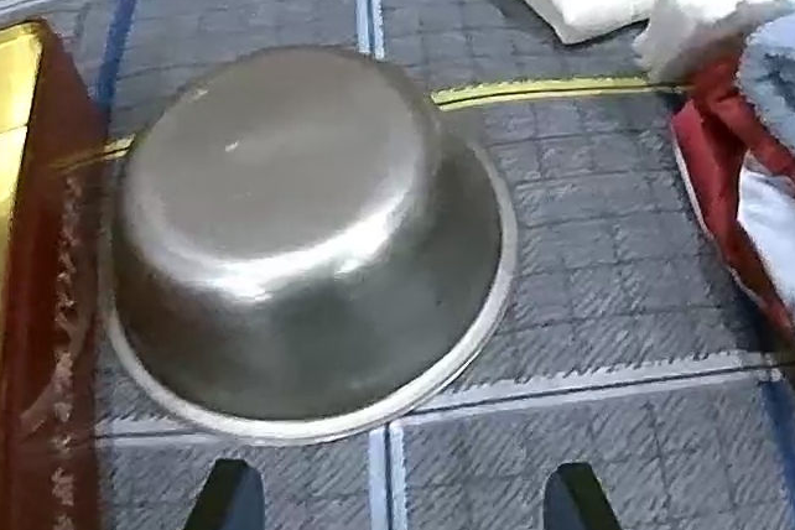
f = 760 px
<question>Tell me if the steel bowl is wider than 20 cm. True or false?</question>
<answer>False</answer>
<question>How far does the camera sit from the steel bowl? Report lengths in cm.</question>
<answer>17.9 cm</answer>
